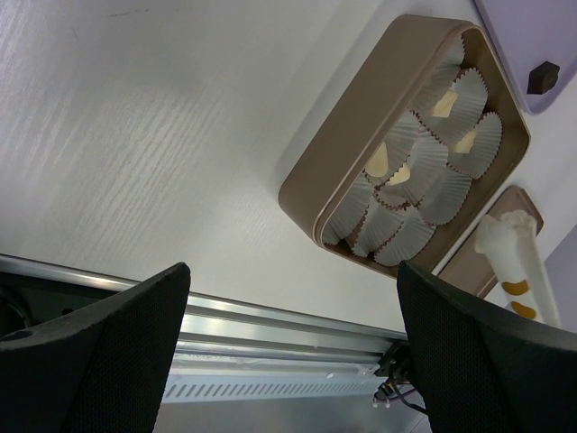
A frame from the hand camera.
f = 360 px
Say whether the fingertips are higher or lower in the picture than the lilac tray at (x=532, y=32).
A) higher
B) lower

B) lower

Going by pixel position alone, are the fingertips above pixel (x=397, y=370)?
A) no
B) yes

B) yes

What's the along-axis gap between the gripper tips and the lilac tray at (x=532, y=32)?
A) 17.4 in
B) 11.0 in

B) 11.0 in

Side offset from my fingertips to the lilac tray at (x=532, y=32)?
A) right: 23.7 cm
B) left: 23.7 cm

A) right: 23.7 cm

